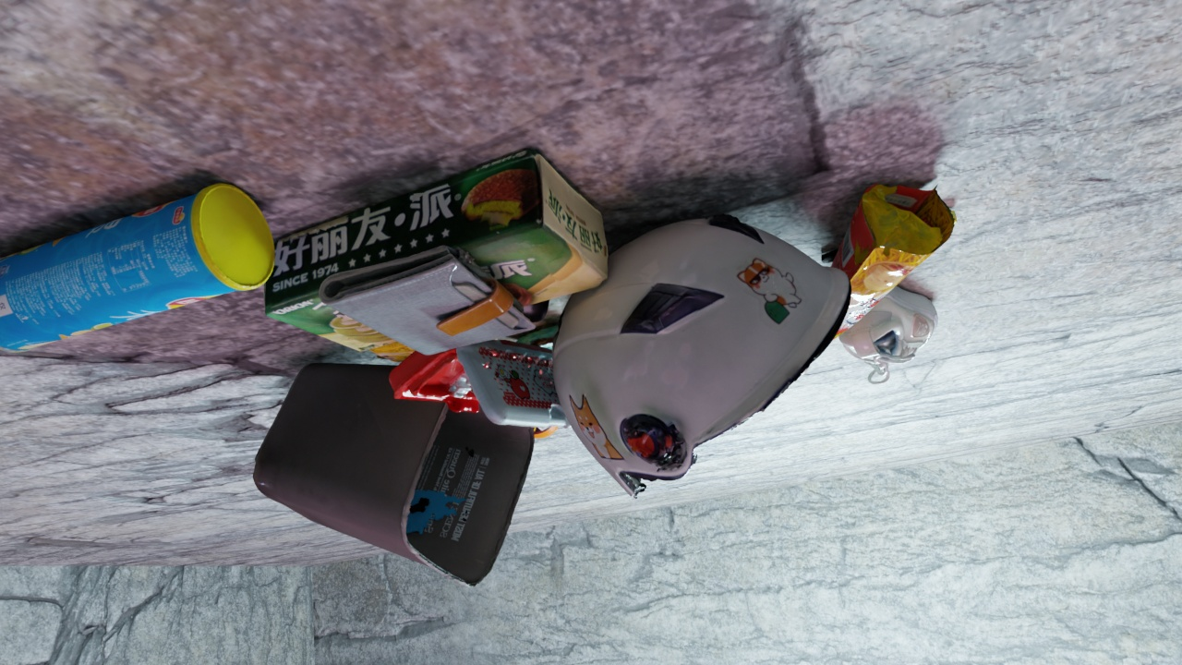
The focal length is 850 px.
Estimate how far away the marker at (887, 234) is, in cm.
77.4
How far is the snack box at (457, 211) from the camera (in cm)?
64.0
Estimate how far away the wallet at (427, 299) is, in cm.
59.8
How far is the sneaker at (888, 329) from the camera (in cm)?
95.7
